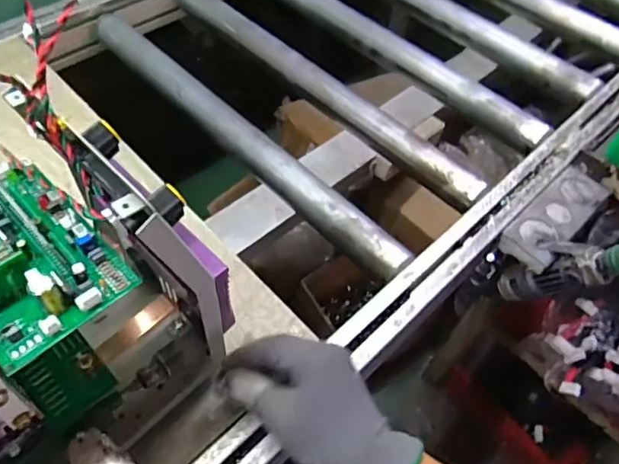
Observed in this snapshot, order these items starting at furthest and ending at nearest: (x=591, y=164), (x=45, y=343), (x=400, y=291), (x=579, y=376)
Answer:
(x=579, y=376) → (x=591, y=164) → (x=400, y=291) → (x=45, y=343)

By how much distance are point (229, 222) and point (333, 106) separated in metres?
0.285

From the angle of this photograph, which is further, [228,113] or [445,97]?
[445,97]

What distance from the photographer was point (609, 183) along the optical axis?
0.608m

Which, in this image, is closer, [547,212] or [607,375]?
[547,212]

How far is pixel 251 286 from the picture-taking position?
0.489 meters

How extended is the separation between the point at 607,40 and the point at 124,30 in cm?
78.5

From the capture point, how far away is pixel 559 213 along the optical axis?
57.9 cm

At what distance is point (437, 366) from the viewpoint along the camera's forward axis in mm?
1159

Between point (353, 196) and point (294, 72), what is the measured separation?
63.3 cm

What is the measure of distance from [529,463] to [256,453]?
885mm

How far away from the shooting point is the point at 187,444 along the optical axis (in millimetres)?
402

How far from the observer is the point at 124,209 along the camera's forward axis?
9.41 inches

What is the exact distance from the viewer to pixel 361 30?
793 mm

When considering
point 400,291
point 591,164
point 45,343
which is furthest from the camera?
point 591,164

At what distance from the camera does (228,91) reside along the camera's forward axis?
1881mm

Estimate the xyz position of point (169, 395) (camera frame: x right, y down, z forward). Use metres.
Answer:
(-0.116, 0.133, 0.415)

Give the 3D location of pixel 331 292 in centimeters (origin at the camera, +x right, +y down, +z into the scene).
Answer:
(5.0, 13.9, 119.0)

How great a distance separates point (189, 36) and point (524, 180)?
1.561 meters

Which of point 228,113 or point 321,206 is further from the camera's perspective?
point 228,113

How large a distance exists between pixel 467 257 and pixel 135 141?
48.82 inches

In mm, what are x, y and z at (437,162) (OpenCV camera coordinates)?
(157, -87, 624)

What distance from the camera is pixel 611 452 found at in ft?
3.477
